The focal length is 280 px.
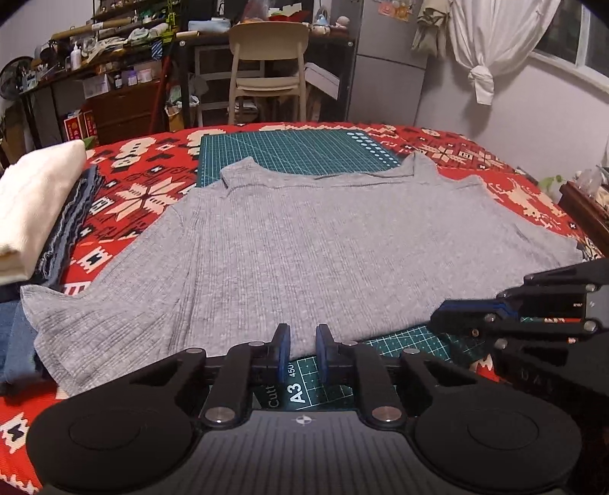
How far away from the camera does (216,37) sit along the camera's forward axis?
1.046 meters

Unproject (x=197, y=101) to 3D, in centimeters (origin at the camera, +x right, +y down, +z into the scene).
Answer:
(-62.0, -94.5, 135.4)

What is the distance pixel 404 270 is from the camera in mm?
217

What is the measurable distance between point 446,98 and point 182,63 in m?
1.539

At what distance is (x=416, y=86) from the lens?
4.763 ft

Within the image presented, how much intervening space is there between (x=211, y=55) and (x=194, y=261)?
1.822m

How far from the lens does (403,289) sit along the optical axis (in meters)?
0.203

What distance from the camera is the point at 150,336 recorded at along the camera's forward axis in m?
0.157

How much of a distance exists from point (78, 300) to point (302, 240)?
0.614 feet

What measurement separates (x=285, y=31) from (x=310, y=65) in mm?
470

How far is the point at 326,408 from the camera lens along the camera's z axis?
14.5 centimetres

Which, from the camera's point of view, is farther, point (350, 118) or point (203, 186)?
point (350, 118)

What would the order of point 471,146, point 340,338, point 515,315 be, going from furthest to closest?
point 471,146 → point 340,338 → point 515,315

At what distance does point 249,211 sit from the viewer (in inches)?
9.92

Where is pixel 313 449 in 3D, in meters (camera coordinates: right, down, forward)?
(0.002, 0.038, 0.050)

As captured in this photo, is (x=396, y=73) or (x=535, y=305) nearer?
(x=535, y=305)

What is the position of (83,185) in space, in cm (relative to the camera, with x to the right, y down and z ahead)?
(-27.6, -10.0, 26.4)

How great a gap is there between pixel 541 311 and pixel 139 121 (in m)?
1.850

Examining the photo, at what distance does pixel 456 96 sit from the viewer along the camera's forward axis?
1287 mm

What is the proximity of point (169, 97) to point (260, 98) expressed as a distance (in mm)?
556

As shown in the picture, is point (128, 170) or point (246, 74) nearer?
point (128, 170)

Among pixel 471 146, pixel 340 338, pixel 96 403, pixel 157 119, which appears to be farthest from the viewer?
pixel 157 119

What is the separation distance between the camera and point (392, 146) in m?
0.453
